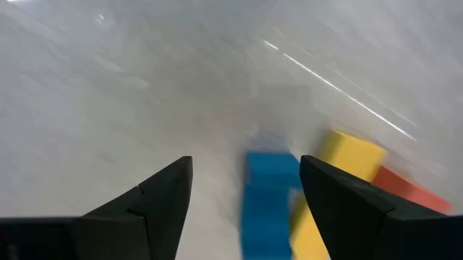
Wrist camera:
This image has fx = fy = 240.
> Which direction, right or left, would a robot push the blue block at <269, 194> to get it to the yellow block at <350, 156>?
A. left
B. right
B
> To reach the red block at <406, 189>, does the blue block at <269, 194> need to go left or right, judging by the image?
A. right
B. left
A
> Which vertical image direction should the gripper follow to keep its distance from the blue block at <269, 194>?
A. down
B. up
B
